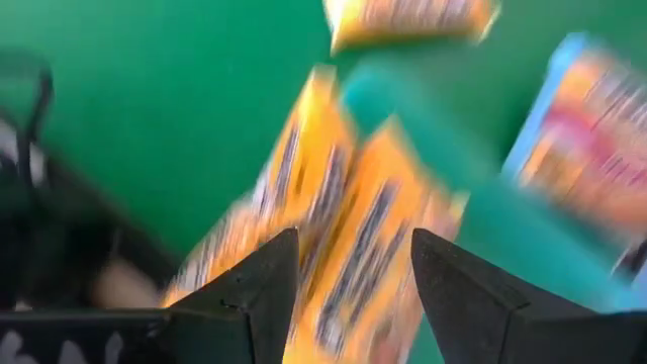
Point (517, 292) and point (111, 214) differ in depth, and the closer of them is point (517, 292).
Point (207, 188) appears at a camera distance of 9.3 inches.
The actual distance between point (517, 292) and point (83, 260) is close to 8.8 inches.
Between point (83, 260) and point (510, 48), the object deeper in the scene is point (510, 48).
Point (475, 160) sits 10.4 inches from the camera.
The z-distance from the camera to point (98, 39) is 9.0 inches.
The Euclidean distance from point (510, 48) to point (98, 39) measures 12.9 inches.
